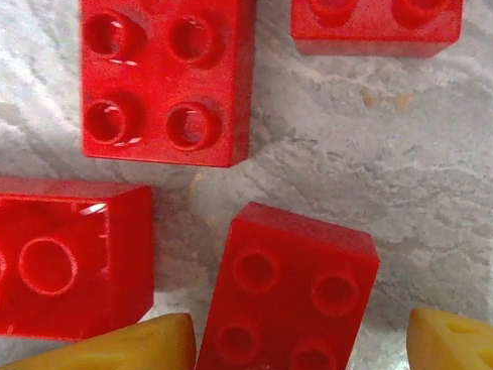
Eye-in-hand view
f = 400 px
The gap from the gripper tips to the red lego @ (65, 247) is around 56 mm.
